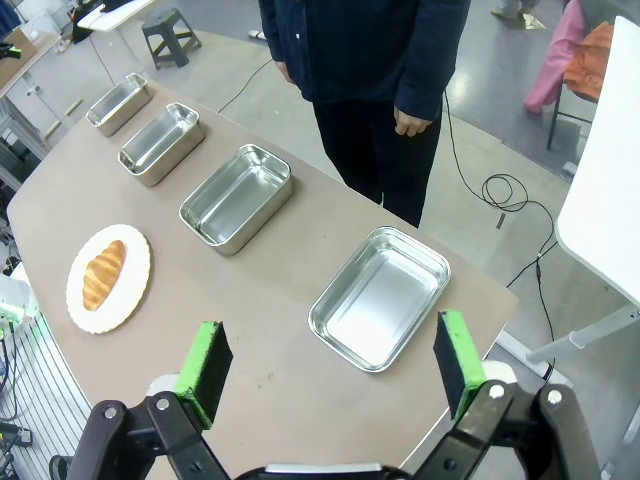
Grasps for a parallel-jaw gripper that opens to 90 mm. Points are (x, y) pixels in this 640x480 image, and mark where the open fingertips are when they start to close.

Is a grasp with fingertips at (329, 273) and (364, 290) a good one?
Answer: Yes

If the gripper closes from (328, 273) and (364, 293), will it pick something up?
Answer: Yes

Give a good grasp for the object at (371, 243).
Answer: [[400, 322], [423, 337]]

